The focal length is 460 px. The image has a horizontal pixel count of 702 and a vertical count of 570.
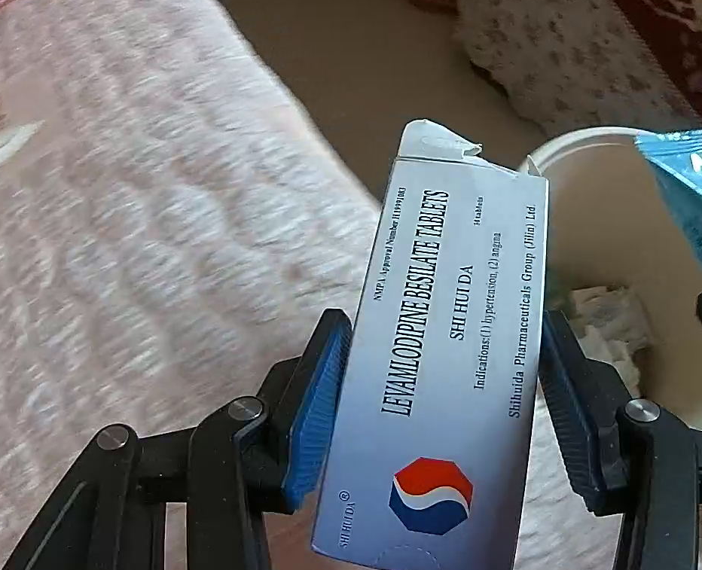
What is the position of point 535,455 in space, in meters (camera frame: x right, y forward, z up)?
(0.061, 0.147, -0.062)

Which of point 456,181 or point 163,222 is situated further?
point 163,222

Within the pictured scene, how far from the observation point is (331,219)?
199mm

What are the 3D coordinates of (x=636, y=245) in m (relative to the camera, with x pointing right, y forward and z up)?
(0.296, 0.419, 0.034)

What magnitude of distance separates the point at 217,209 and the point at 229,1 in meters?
1.213

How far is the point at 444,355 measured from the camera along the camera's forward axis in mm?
103

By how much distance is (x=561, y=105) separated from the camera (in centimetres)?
68.9

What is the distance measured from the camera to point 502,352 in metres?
0.101

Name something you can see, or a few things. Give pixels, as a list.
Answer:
- small pale scrap [0, 150]

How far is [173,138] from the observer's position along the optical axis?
0.228 m

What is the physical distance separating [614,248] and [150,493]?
0.490m

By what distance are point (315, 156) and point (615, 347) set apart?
0.393 metres

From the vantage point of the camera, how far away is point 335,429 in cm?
10.1

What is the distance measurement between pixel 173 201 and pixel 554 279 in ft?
1.413

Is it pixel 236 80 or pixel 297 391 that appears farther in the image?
pixel 236 80

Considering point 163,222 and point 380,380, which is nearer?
point 380,380

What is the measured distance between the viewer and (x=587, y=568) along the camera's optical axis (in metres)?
0.124

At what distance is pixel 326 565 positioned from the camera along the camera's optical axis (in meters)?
0.135
